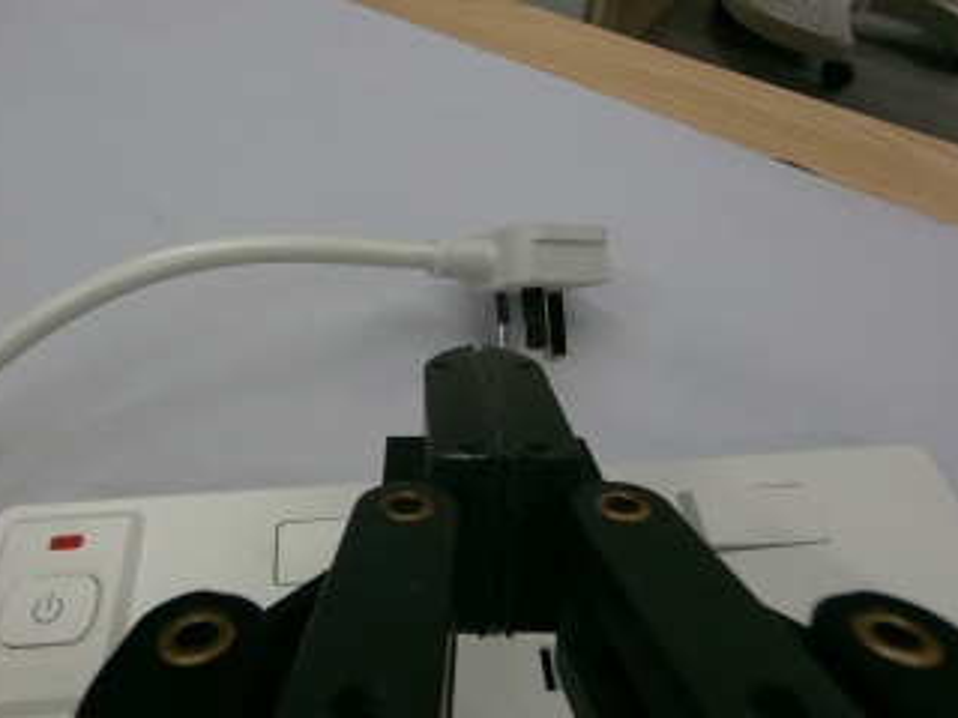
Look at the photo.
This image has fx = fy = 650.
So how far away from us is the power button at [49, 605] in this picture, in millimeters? 127
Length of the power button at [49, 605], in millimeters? 17
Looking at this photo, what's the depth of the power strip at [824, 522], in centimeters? 14.0
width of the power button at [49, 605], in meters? 0.012
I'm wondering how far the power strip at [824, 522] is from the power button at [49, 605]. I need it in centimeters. 16.1
